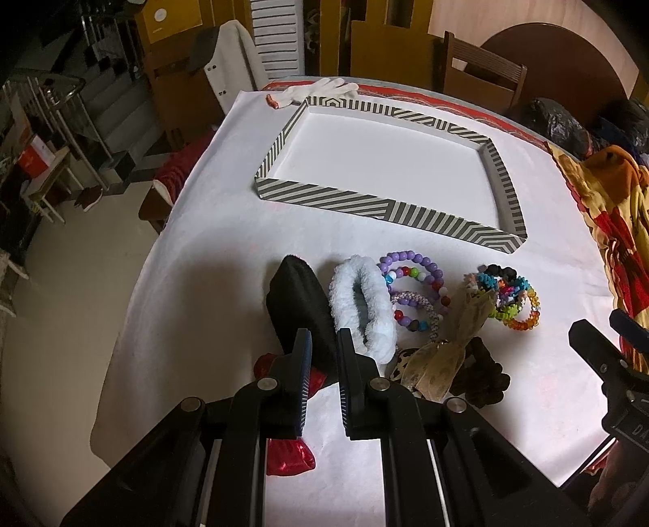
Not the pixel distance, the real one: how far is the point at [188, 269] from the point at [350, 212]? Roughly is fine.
About 189 mm, straight-line.

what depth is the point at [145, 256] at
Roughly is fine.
Approximately 1106 mm.

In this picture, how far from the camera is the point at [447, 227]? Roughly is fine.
249 mm, roughly.

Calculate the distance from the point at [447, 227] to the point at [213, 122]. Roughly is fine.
The distance is about 1019 mm.

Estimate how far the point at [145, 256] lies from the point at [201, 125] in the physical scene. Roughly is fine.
My estimate is 755 mm.

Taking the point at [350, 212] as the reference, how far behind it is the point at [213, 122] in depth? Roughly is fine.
My estimate is 560 mm.

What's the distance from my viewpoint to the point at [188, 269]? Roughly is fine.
It's about 242 mm away.

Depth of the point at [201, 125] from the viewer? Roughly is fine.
Its depth is about 838 mm.

